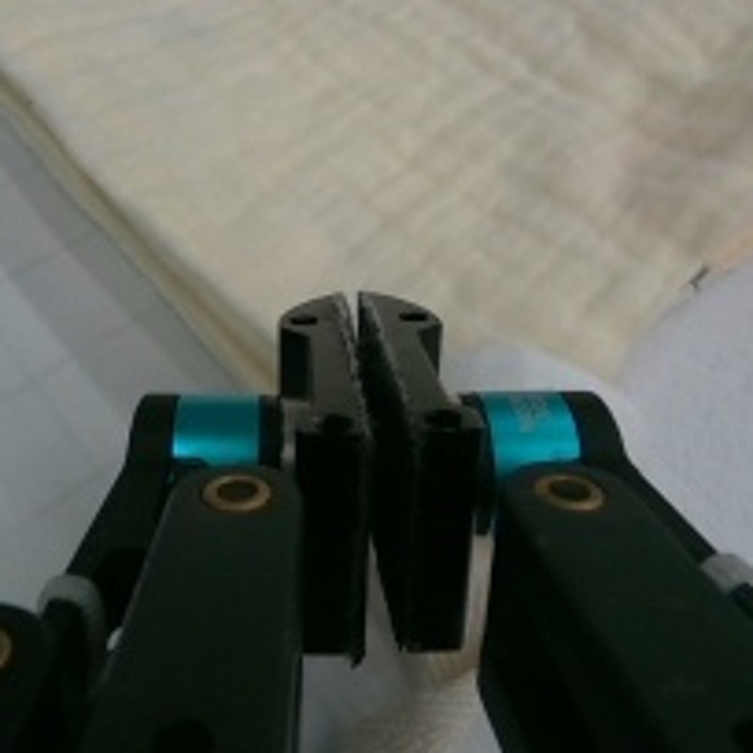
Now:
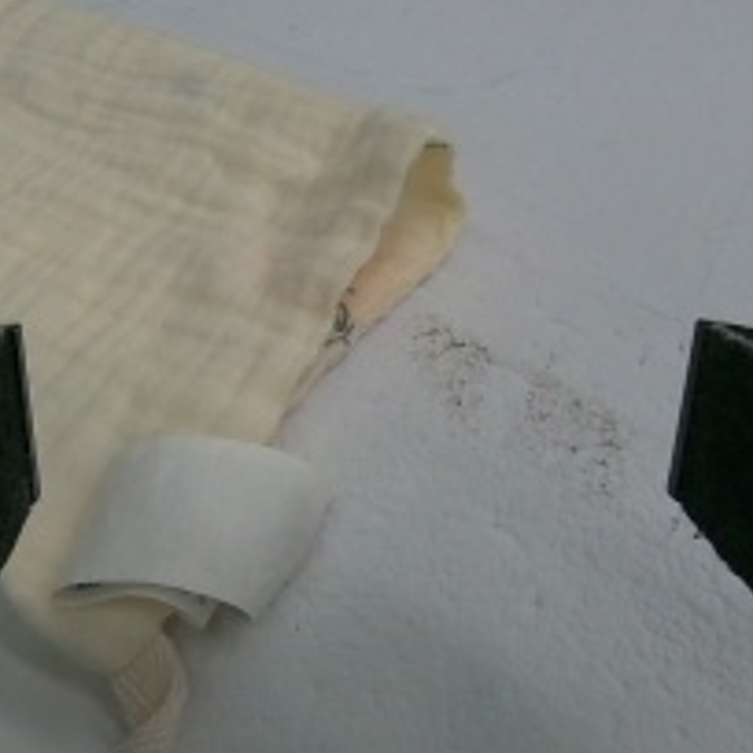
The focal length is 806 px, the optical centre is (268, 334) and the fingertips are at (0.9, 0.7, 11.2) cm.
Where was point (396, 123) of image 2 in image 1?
out of view
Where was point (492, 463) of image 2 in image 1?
out of view
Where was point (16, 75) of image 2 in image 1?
out of view
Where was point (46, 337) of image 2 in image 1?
[359, 188]
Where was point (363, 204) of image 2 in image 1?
out of view
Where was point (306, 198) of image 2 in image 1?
[686, 104]
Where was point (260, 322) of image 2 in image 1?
[613, 241]
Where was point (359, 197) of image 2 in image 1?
out of view
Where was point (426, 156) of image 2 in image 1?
out of view
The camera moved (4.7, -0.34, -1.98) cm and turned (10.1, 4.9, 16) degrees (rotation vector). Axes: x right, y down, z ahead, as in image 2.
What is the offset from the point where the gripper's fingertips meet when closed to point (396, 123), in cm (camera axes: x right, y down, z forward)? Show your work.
Same point in image 1: out of view, so can't triangulate
Estimated depth ≈ 17.8 cm
Right of the camera = (x - centre x) · depth / focal length = (396 - 268) · 17.8 / 806 = 2.8 cm
Down from the camera = (y - centre y) · depth / focal length = (123 - 334) · 17.8 / 806 = -4.7 cm
Offset = (right, down, depth) - fingertips = (2.8, -4.7, 17.8) - (0.9, 0.7, 11.2) = (1.9, -5.4, 6.6) cm
Between the fingers? no
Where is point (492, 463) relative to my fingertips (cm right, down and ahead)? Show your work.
Same point in image 1: out of view, so can't triangulate
Estimated depth ≈ 15.6 cm
Right of the camera = (x - centre x) · depth / focal length = (492 - 268) · 15.6 / 806 = 4.3 cm
Down from the camera = (y - centre y) · depth / focal length = (463 - 334) · 15.6 / 806 = 2.5 cm
Offset = (right, down, depth) - fingertips = (4.3, 2.5, 15.6) - (0.9, 0.7, 11.2) = (3.4, 1.8, 4.4) cm
Between the fingers? no
